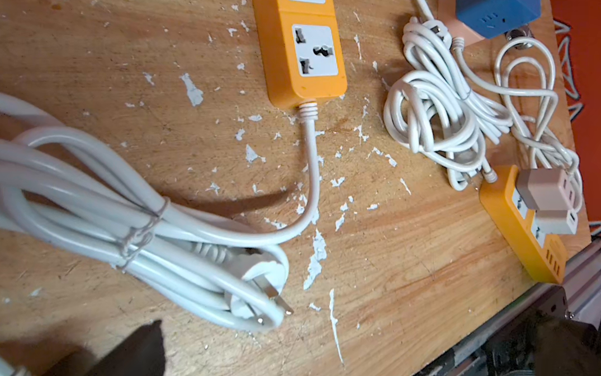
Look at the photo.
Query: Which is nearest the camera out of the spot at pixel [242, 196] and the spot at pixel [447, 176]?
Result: The spot at pixel [242, 196]
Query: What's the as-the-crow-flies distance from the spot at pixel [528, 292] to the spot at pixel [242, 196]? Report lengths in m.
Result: 0.379 meters
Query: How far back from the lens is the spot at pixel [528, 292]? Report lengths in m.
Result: 0.440 meters
